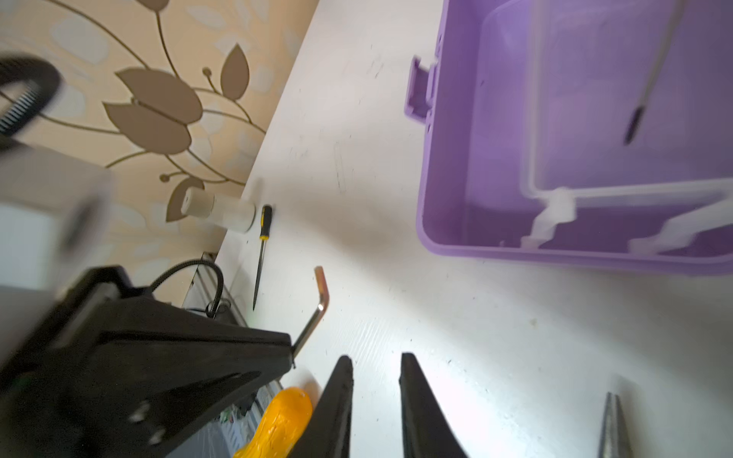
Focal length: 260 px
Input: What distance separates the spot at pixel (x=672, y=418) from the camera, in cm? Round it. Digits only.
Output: 14
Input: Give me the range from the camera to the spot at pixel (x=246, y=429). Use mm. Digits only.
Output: 355
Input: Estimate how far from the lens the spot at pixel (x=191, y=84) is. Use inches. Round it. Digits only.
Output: 21
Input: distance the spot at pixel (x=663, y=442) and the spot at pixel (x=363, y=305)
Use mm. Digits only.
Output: 229
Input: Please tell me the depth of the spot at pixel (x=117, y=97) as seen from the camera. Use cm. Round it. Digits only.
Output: 48
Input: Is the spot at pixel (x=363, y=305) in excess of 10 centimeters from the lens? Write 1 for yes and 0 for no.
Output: 1
